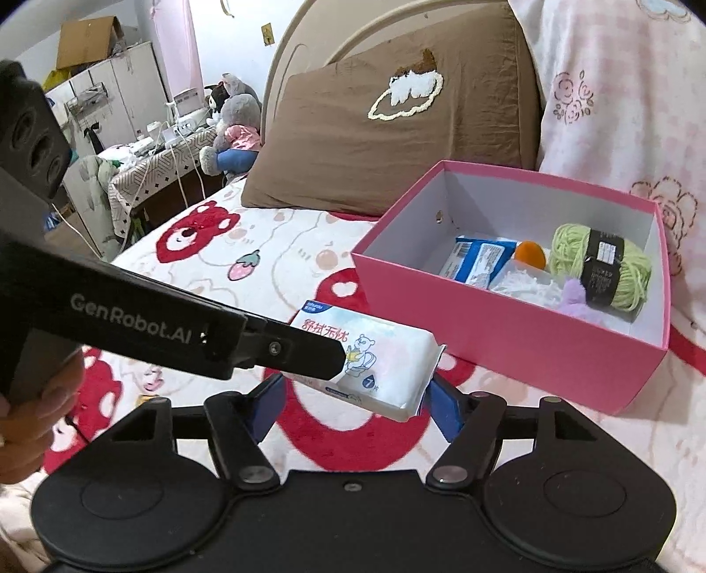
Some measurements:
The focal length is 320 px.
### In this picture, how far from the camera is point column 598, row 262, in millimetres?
257 mm

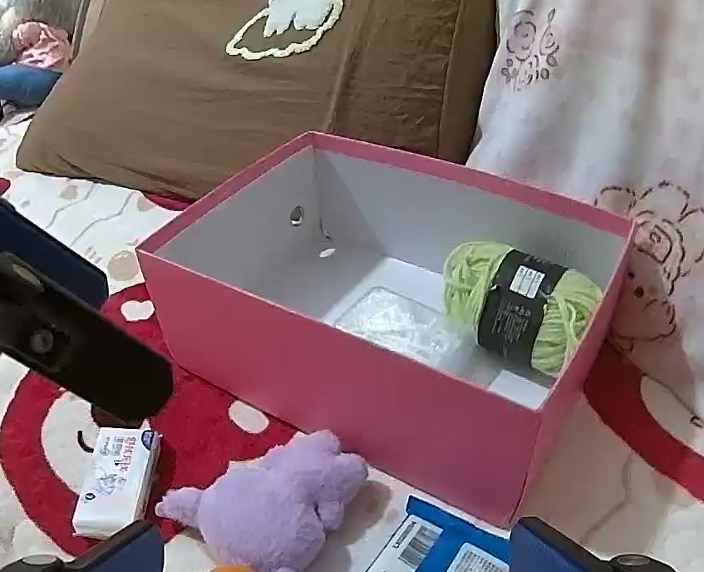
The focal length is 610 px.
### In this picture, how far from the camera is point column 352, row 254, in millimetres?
554 mm

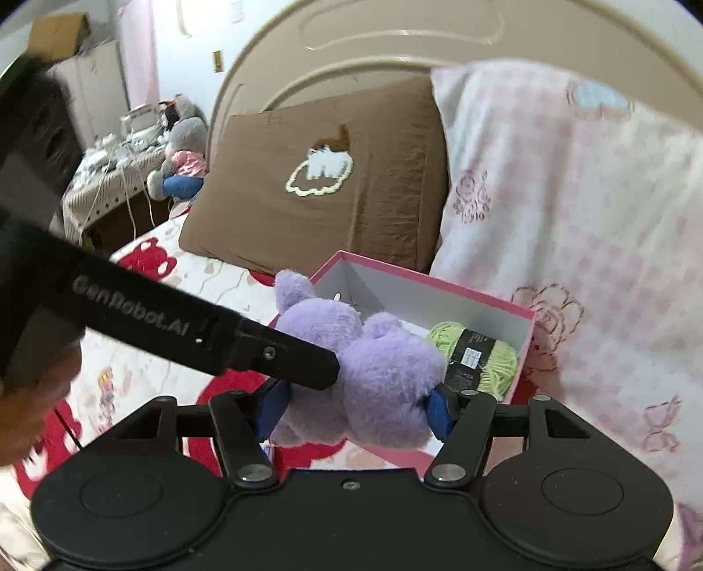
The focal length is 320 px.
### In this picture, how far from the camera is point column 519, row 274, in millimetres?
347 mm

